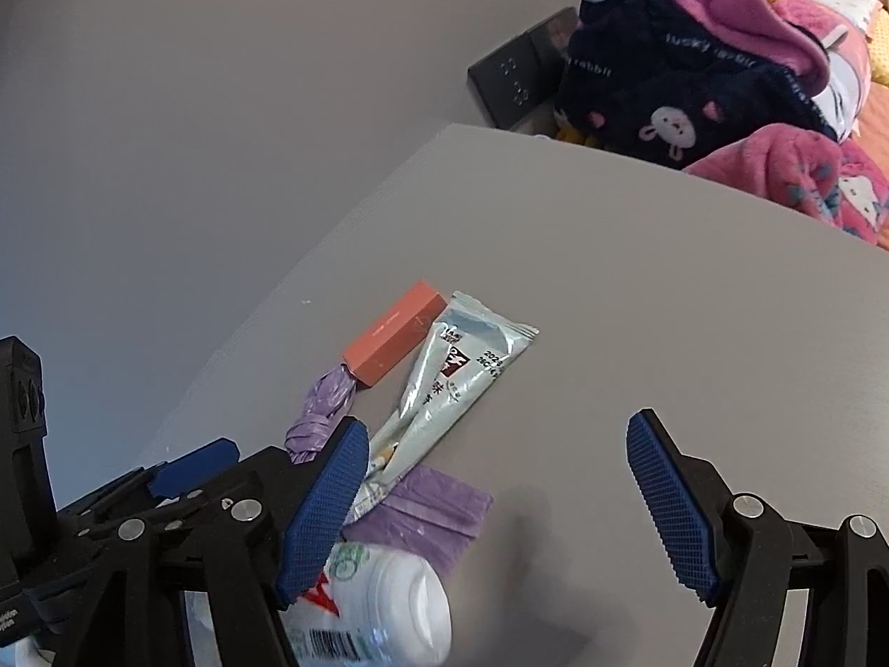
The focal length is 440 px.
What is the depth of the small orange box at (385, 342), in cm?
24.0
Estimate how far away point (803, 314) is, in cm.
16.4
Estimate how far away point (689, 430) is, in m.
0.16
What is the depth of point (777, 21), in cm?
24.4
